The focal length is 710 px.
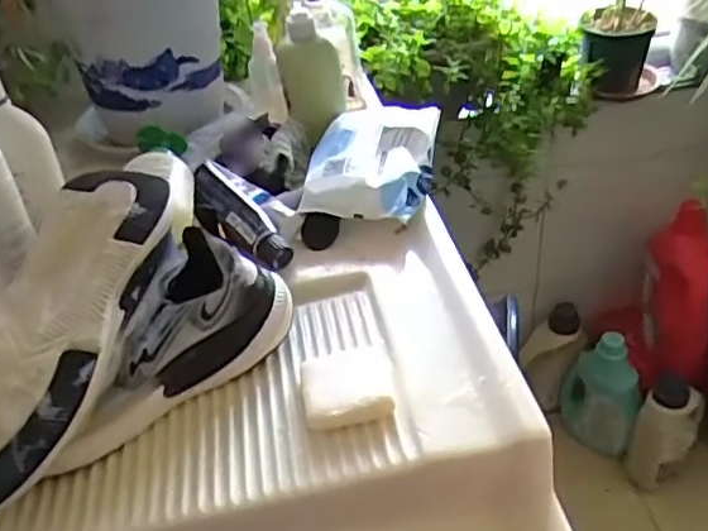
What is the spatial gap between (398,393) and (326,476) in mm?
77

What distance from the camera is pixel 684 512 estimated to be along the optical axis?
149.2 centimetres

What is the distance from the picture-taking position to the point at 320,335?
572 mm

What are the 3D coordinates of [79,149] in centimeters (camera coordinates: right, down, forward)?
(-32.8, -13.8, 85.4)

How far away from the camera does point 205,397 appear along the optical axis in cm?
54.1

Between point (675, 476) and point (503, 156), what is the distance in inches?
31.47

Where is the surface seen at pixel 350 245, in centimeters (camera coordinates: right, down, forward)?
(-0.3, -1.9, 67.3)

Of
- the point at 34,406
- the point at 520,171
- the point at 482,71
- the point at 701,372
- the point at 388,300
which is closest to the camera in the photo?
the point at 34,406

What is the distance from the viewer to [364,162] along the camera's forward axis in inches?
27.51

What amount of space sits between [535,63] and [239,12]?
590 mm

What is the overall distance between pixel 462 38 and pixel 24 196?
0.904m

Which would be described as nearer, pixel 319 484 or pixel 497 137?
pixel 319 484

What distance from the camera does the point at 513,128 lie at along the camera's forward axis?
1.254 metres

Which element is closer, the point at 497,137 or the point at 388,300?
the point at 388,300

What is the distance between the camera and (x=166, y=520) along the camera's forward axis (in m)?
0.458

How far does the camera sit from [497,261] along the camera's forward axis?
1.596 m

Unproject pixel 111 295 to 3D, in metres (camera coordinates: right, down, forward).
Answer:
(-0.164, 0.020, 0.486)

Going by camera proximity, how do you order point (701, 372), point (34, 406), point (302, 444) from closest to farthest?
1. point (34, 406)
2. point (302, 444)
3. point (701, 372)

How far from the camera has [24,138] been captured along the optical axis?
1.899 ft

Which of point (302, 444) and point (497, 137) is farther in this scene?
point (497, 137)

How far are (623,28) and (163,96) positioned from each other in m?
0.978

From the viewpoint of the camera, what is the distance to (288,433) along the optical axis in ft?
1.644

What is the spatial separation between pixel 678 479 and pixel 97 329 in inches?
56.05
